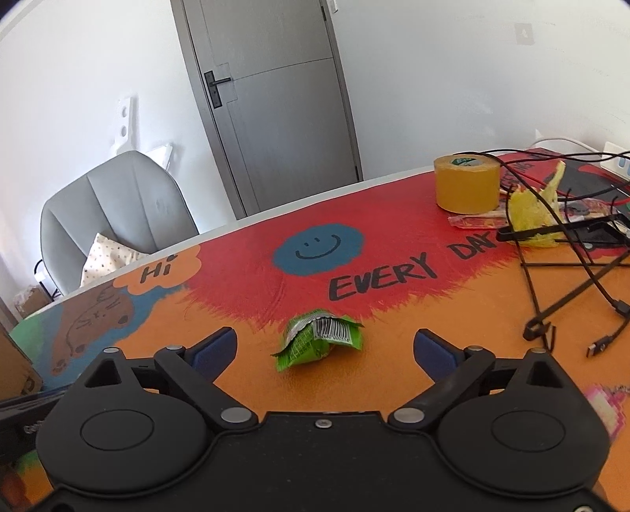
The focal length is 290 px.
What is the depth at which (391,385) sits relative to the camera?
159mm

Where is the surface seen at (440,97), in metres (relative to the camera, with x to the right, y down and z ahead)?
(0.375, -0.518, 0.786)

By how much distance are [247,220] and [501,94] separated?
2.171ft

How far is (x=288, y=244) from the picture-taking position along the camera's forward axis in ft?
1.039

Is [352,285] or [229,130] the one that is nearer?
[352,285]

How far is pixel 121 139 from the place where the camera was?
4.158ft

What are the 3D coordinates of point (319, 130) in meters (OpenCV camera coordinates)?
(-0.025, -0.775, 1.652)

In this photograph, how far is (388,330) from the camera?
0.636ft

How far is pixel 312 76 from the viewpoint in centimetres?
146.5

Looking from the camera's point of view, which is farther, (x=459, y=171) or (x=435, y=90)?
(x=435, y=90)

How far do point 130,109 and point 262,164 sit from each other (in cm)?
89.2

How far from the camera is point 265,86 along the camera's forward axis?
56.48 inches

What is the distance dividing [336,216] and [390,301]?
0.157 metres

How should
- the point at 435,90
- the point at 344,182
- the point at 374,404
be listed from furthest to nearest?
the point at 344,182, the point at 435,90, the point at 374,404

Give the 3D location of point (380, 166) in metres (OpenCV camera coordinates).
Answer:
(0.306, -0.504, 1.511)

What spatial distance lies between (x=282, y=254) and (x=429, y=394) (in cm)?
25.1

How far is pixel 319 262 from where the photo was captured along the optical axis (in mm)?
276

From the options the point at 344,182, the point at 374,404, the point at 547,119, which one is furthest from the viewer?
the point at 344,182

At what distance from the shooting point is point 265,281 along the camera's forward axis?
27.0 cm

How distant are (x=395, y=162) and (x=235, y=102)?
3.102 ft

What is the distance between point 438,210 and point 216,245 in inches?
10.62

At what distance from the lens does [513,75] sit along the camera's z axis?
18.54 inches

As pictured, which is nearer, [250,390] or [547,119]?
[250,390]
